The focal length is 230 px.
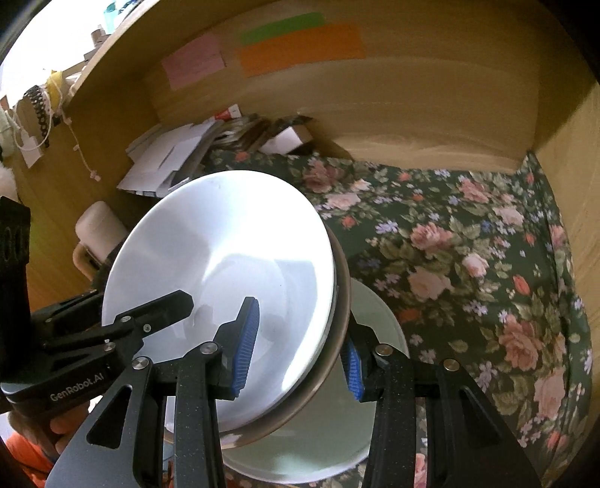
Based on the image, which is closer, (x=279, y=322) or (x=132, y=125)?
(x=279, y=322)

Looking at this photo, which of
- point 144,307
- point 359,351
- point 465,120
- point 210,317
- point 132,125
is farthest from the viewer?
point 132,125

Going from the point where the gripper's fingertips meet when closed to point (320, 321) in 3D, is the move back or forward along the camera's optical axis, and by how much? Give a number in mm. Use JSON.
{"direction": "back", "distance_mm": 48}

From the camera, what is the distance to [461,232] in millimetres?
239

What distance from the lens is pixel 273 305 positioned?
5.30 inches

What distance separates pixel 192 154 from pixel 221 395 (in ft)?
1.040

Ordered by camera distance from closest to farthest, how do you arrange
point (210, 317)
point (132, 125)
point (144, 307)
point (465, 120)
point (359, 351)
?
point (359, 351) → point (144, 307) → point (210, 317) → point (465, 120) → point (132, 125)

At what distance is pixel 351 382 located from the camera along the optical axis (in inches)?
2.97

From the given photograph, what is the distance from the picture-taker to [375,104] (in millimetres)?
302

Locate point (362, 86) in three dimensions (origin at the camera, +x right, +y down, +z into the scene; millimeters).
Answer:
(107, -253, 284)

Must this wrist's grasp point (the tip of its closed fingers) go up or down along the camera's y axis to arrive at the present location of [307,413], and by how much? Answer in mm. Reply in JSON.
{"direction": "down", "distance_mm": 92}

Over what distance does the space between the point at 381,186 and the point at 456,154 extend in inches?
6.29

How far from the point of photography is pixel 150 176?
11.71 inches

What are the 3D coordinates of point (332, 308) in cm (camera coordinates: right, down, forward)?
(1.5, 2.3, 8.6)

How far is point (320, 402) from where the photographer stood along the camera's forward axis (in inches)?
5.97

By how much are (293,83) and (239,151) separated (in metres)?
0.152

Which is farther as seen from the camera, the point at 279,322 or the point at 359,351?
the point at 279,322

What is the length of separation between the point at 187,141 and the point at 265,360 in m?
0.328

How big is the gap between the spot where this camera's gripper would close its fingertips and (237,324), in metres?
0.043

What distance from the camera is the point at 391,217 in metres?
0.287

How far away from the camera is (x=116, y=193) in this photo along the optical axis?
1.164 ft

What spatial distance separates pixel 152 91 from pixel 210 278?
50.4cm

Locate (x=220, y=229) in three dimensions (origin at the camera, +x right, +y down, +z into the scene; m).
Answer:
(-0.051, -0.014, 0.158)

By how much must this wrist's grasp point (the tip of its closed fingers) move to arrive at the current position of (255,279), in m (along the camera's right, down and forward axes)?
(-0.026, -0.017, 0.018)

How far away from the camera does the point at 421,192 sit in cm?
31.6

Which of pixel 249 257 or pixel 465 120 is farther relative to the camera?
pixel 465 120

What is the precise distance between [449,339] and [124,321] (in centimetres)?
23.9
